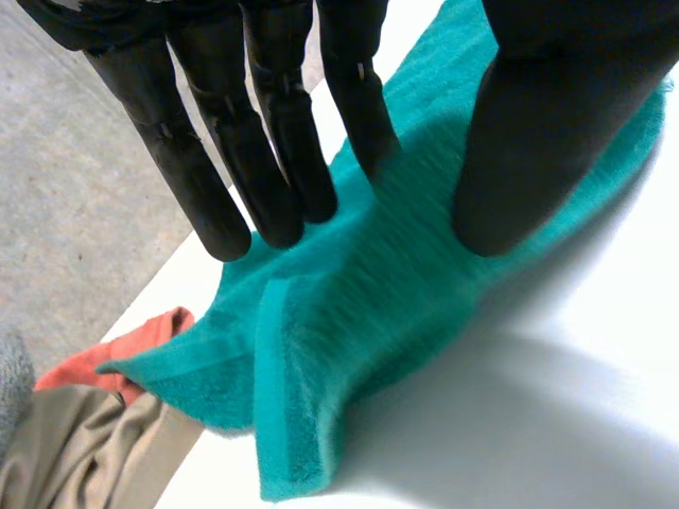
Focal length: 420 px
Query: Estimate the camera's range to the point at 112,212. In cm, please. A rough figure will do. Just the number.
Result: 63
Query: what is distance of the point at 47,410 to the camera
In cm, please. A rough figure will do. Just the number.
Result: 24
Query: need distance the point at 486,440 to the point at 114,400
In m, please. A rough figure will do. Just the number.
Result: 0.24
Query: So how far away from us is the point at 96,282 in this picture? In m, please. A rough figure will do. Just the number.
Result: 0.63
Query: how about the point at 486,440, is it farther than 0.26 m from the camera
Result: No
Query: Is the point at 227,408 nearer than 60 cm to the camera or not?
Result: Yes
